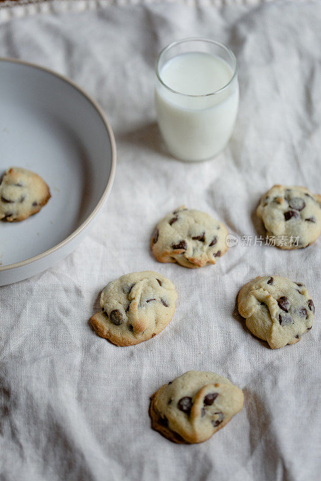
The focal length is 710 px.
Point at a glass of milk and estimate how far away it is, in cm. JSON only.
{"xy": [196, 97], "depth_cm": 54.9}
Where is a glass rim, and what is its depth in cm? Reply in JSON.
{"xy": [207, 41], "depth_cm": 58.5}
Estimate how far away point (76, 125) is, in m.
0.598
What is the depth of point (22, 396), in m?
0.495
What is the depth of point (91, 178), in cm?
57.9
